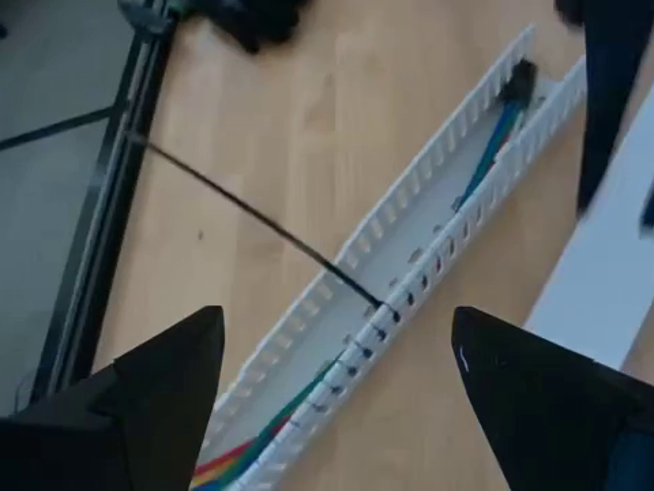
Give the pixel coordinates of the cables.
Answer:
(487, 150)

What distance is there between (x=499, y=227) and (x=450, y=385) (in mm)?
113

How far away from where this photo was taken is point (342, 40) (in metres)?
0.441

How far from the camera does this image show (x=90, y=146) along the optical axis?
75.46 inches

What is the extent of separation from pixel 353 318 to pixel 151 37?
0.448 metres

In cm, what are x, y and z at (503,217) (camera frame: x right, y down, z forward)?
(12.1, -1.9, 31.0)

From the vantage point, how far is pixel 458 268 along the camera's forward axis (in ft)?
0.999

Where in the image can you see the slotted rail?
(439,233)

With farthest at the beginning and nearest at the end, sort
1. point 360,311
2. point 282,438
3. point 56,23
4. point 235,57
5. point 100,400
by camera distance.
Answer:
point 56,23
point 235,57
point 360,311
point 282,438
point 100,400

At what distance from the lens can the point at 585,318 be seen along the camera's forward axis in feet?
0.875

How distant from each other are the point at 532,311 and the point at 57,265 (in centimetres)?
179.6

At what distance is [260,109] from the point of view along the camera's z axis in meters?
0.437

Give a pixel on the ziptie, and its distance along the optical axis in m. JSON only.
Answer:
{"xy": [248, 212], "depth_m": 0.385}

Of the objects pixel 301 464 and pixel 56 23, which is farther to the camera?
pixel 56 23

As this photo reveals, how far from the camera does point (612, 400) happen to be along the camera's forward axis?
6.4cm

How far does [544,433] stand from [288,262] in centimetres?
28.2

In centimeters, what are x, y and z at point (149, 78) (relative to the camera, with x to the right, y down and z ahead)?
(-20.8, -19.4, 50.4)

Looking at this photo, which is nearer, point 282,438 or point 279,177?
point 282,438

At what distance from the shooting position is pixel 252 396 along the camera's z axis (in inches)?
12.14

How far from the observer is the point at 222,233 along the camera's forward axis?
384 mm
